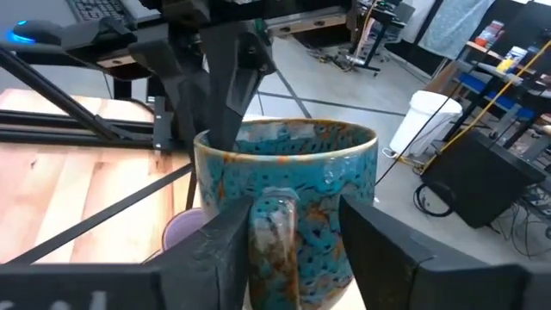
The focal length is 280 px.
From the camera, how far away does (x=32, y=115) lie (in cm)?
53.2

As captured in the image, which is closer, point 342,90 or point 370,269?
point 370,269

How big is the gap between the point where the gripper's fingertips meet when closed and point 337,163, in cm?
2.3

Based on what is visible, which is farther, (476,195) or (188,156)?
(476,195)

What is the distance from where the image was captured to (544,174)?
1.992m

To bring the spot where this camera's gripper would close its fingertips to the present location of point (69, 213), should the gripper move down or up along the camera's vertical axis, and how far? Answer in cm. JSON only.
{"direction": "down", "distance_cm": 7.0}

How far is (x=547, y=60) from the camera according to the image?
81.73 inches

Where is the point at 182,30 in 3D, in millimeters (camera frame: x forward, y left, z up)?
(182, 59, 83)

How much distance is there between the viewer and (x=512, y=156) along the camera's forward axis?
209.9 centimetres

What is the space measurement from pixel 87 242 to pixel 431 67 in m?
6.463

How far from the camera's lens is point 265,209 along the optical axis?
0.093m

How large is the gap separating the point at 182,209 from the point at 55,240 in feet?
0.919

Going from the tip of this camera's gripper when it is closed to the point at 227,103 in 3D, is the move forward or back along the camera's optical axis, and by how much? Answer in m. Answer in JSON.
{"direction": "forward", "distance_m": 0.064}

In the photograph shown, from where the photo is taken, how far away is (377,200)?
2135 mm

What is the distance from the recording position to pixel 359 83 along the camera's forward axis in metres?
4.188

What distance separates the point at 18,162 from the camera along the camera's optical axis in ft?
1.544

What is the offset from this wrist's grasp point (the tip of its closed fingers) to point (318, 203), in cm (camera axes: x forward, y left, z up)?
(0.5, -0.8, -0.1)

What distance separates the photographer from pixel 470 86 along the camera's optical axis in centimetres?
430.5

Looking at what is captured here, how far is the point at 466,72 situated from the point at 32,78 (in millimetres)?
5425

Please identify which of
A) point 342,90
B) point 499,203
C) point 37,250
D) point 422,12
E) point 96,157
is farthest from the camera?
point 422,12

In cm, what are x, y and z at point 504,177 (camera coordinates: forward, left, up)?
(202.0, -168.9, -15.5)

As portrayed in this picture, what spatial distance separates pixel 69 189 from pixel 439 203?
254.2 cm

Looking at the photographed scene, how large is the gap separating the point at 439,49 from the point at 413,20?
34.07 inches

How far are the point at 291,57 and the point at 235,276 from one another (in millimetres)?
4477

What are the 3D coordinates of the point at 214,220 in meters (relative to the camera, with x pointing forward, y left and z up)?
(0.080, 0.017, -0.019)

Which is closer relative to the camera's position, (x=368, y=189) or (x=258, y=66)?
(x=368, y=189)

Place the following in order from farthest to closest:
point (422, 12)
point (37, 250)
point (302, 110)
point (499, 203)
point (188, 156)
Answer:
point (422, 12) > point (302, 110) > point (499, 203) > point (188, 156) > point (37, 250)
